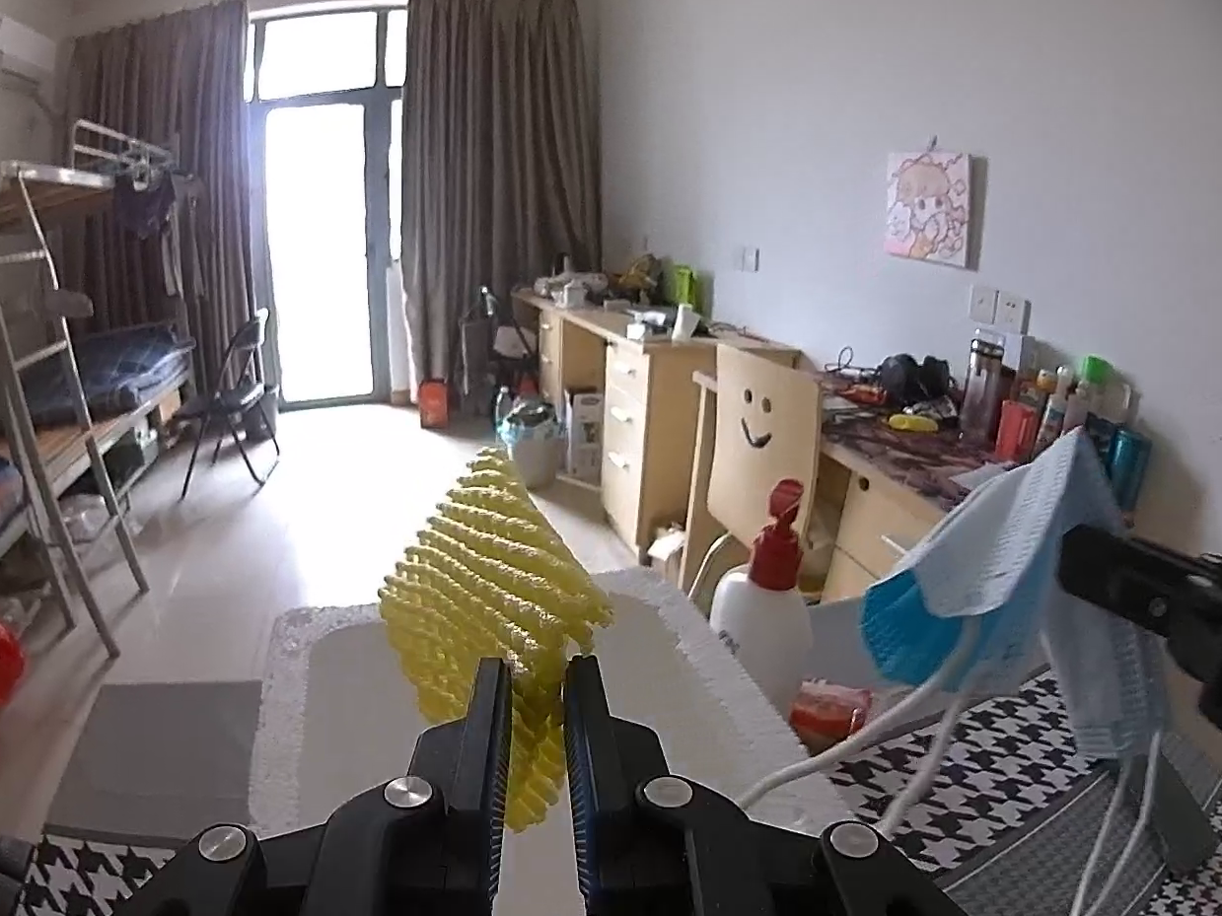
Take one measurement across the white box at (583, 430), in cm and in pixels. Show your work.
True span ≈ 37.2 cm
Opposite edges: (583, 390), (583, 480)
Span in the image = 480 - 390 = 90 px
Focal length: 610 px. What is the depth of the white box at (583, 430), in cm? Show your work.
Depth = focal length × true span / span in the image = 610 × 37.2 / 90 = 252.1 cm
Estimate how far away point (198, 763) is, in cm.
33.5
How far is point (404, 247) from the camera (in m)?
3.160
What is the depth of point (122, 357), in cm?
254.6
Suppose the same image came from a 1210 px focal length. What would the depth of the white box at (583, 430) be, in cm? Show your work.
Depth = focal length × true span / span in the image = 1210 × 37.2 / 90 = 500.1 cm
